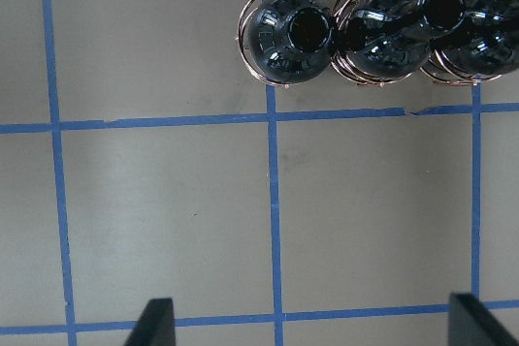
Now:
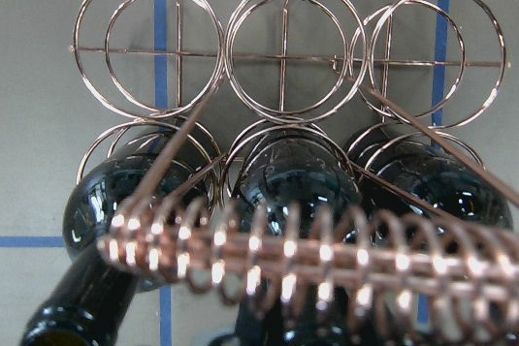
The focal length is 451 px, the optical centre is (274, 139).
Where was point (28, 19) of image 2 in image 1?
out of view
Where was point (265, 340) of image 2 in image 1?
on the gripper
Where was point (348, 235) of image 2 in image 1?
hidden
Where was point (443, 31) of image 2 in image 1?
out of view
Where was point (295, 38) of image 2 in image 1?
out of view
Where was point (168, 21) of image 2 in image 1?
out of view
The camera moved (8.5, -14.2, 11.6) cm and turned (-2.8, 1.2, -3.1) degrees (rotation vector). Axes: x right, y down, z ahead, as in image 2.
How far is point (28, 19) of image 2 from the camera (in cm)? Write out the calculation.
Same point in image 1: out of view, so can't triangulate
Depth ~ 36.6 cm
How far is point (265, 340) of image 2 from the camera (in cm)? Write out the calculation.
Same point in image 1: it moves with the camera, so can't triangulate
Depth ~ 11.4 cm
